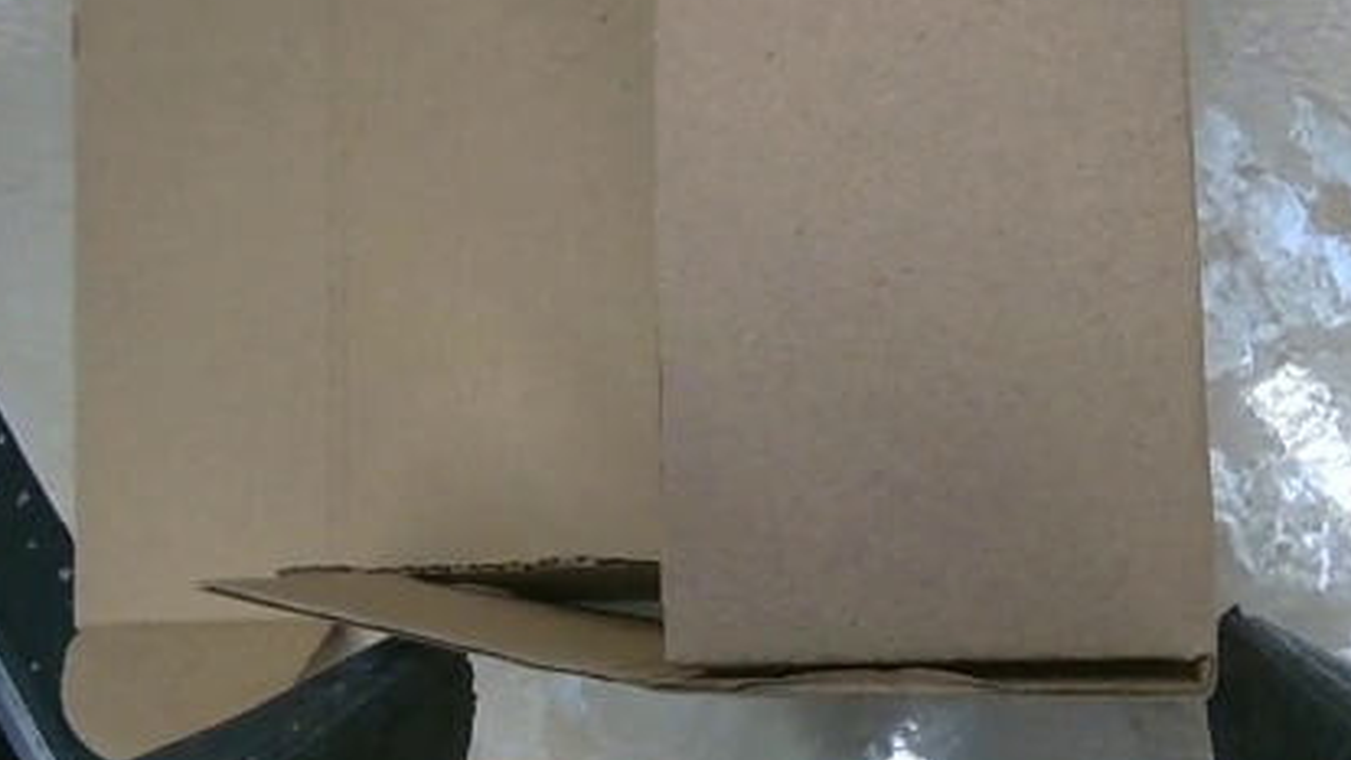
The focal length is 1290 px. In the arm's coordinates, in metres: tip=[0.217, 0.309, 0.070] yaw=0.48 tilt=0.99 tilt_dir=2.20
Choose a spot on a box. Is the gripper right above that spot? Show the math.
Box: pixel (696, 158)
Where the gripper would land: (829, 644)
Gap right in the image ≈ -0.005 m
Gap up in the image ≈ 0.047 m
Image right, in the arm's axes = (cos(yaw), sin(yaw)) = (cos(0.48), sin(0.48)) = (0.887, 0.462)
Image up, in the arm's axes = (-sin(yaw), cos(yaw)) = (-0.462, 0.887)
Move = gap right × image right + gap up × image up = -0.005 × (0.887, 0.462) + 0.047 × (-0.462, 0.887) = (-0.026, 0.039) m
Goal = tip + move = (0.217, 0.309) + (-0.026, 0.039) = (0.191, 0.348) m
Length of the move = √((-0.026)² + 0.039²) = 0.047 m
Lined up (within 0.02 m)? 0.047 ≥ 0.02, so no
